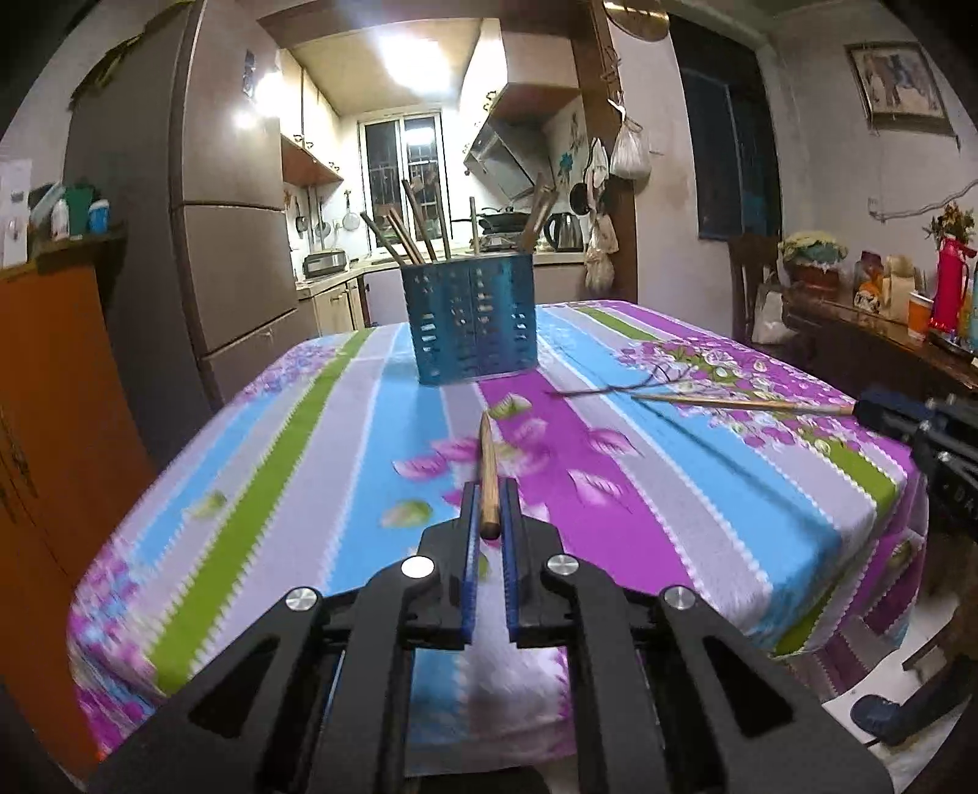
Question: To keep a napkin apart from the fridge at 236,296, which side of the photo, right or left, should it be placed on?
Answer: Right.

Question: In a per-half count of items, which half's total, left or right, does the fridge at 236,296 add to?
Answer: Left.

